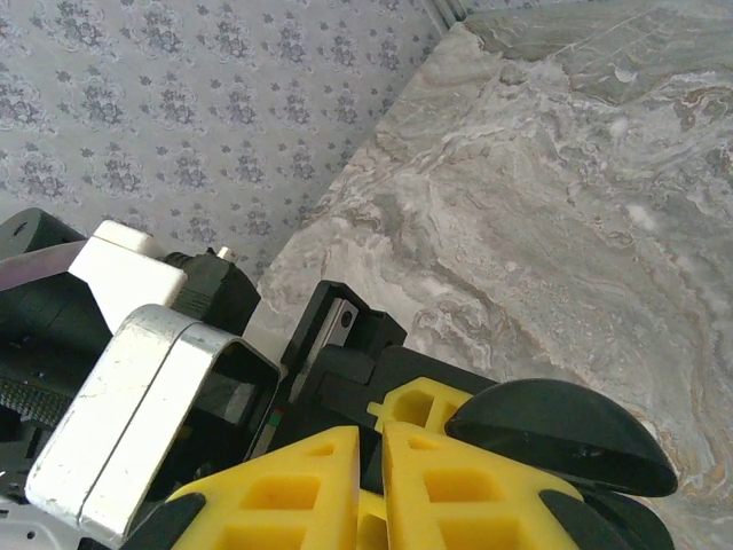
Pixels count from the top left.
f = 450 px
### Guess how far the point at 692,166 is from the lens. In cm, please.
~36.7 centimeters

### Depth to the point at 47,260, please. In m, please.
~0.113 meters

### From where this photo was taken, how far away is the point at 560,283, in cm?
~38.7 centimeters

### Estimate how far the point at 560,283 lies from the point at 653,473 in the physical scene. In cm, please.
~32.3 centimeters

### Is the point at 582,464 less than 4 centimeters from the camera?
No

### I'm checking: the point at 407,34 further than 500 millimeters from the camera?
Yes

